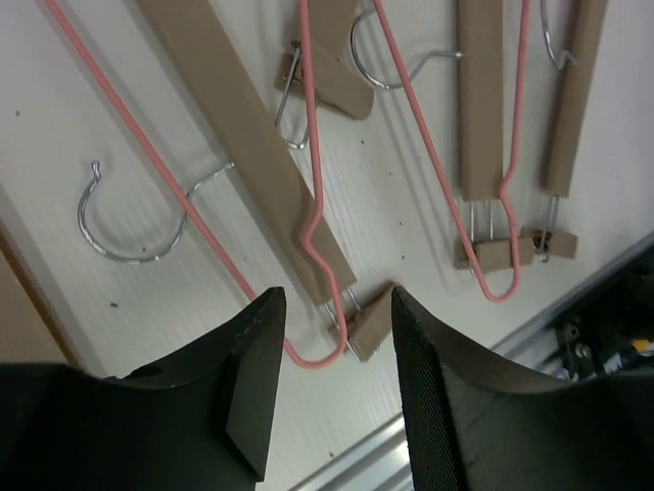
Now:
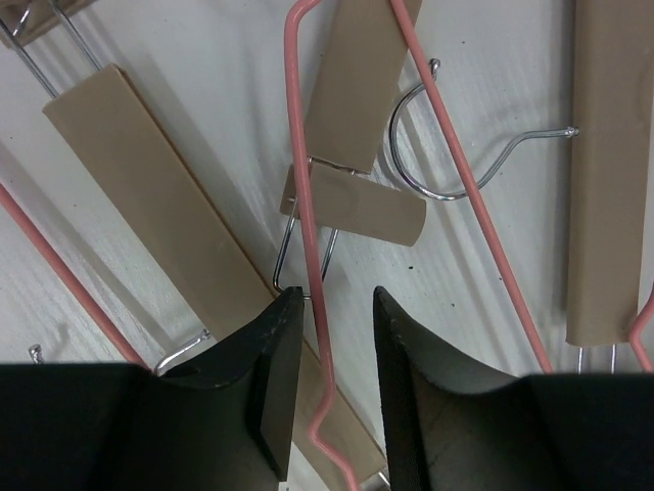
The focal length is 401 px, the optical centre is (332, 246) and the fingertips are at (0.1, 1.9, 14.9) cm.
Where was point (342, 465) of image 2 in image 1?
[329, 271]
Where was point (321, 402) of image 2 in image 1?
[312, 216]
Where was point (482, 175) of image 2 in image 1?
[409, 75]
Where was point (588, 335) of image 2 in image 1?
[475, 195]
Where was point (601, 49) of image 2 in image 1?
[473, 4]
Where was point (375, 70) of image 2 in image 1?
out of view
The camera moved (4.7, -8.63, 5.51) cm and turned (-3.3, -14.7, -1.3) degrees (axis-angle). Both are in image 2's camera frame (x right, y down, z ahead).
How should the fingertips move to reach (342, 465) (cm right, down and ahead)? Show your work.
Match in image 1: (329, 271)
Lens distortion: small
Corrected for the turn = (329, 271) rotated by (3.3, 14.7, 1.3) degrees = (434, 249)
Shift in y = 249 - 465 = -216 px
Pixels from centre = 249 - 246 = 3 px
Depth = (focal length * move down - pixels from centre * move ahead) / shift = (401 * (-8.63) - 3 * 5.51) / (-216) = (-3460.63 - 16.53) / (-216) = -3477.16 / (-216) = 16.1 cm
Right of the camera = (x - centre x) * depth / focal length = (342 - 332) * 16.1 / 401 = 0.4 cm
Down from the camera = (y - centre y) * depth / focal length = (465 - 246) * 16.1 / 401 = 8.8 cm
Offset = (right, down, depth) - fingertips = (0.4, 8.8, 16.1) - (0.1, 1.9, 14.9) = (0.3, 6.9, 1.2) cm
Would closing now pinch that exact spot? no
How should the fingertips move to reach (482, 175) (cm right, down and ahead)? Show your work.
Match in image 1: (409, 75)
Lens distortion: small
Corrected for the turn = (409, 75) rotated by (3.3, 14.7, 1.3) degrees = (533, 33)
Shift in y = 33 - 175 = -142 px
Pixels from centre = 33 - 246 = -213 px
Depth = (focal length * move down - pixels from centre * move ahead) / shift = (401 * (-8.63) - (-213) * 5.51) / (-142) = (-3460.63 - (-1173.63)) / (-142) = -2287 / (-142) = 16.1 cm
Right of the camera = (x - centre x) * depth / focal length = (482 - 332) * 16.1 / 401 = 6.0 cm
Down from the camera = (y - centre y) * depth / focal length = (175 - 246) * 16.1 / 401 = -2.9 cm
Offset = (right, down, depth) - fingertips = (6.0, -2.9, 16.1) - (0.1, 1.9, 14.9) = (5.9, -4.8, 1.2) cm
Would closing now pinch that exact spot? no
